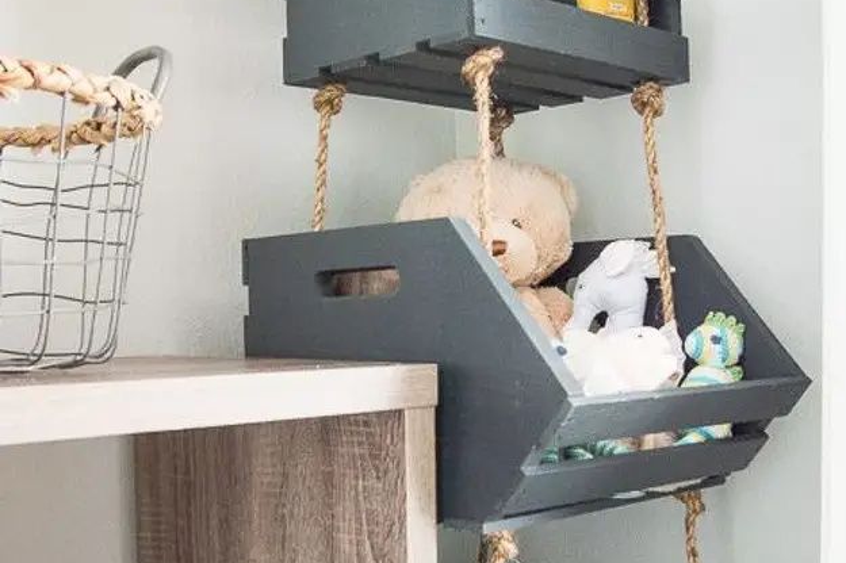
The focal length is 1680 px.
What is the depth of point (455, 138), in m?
1.893
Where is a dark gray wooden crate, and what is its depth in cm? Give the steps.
Location: (510, 367)
Endpoints: (245, 279), (762, 444)
Size in the image = sqrt((762 - 245)^2 + (444 - 279)^2) = 543 px
Physical size: about 42.6 cm
Depth = focal length * physical size / size in the image = 1680 * 42.6 / 543 = 131.8 cm
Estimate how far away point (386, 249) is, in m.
1.345
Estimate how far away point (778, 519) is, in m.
1.601
